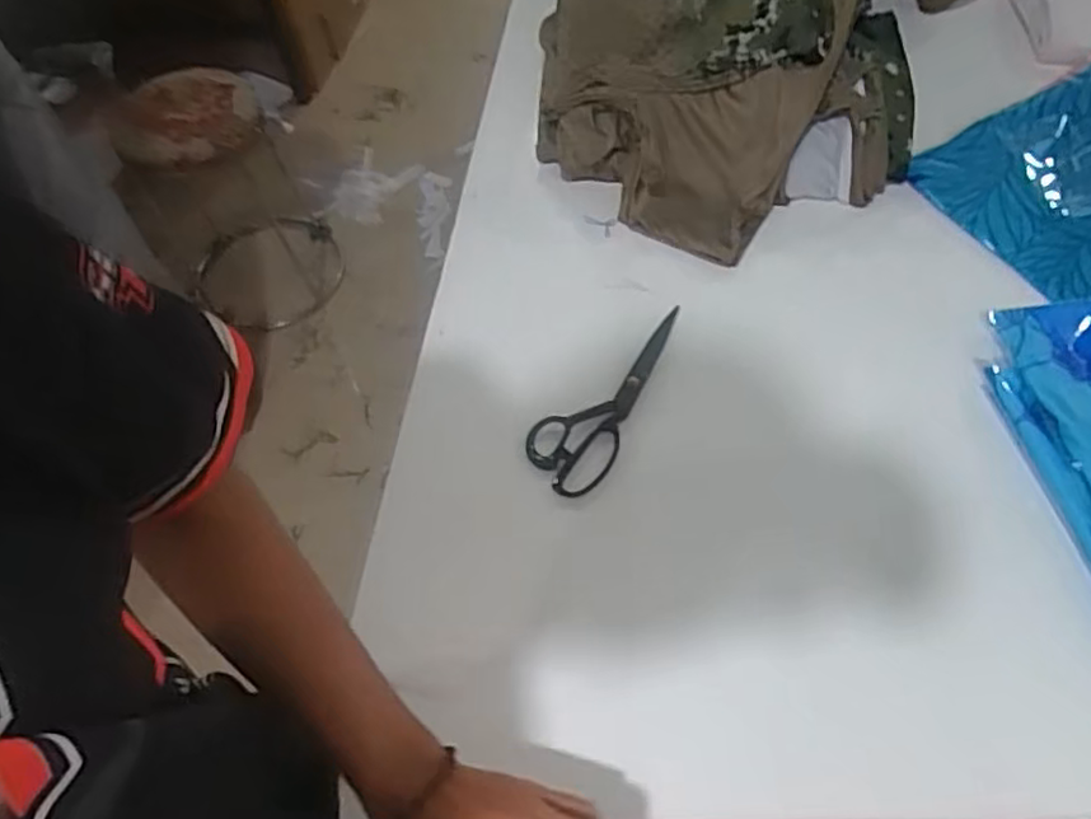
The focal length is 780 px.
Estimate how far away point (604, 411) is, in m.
0.690
